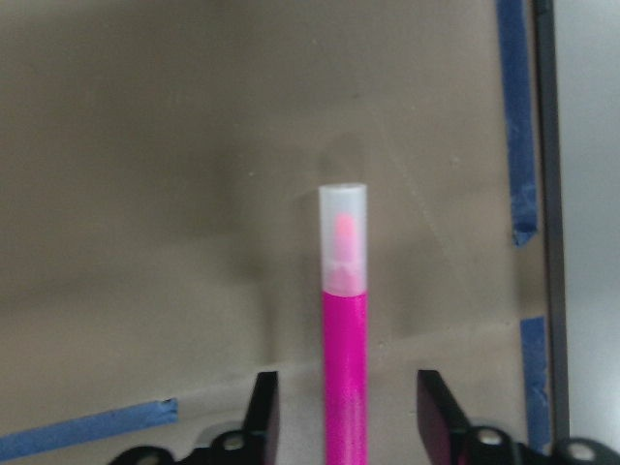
The surface at (175, 220) — depth in cm? A rough figure will do. Don't use digits. Fourteen centimetres.
Estimate how far from the lens the surface at (171, 139) is. Use cm. A rough figure will do. Don't use digits. Thirteen centimetres.
Okay, how far behind the surface at (18, 60) does the surface at (441, 243) sit in cm? A rough figure will do. Don't use digits. Three centimetres.
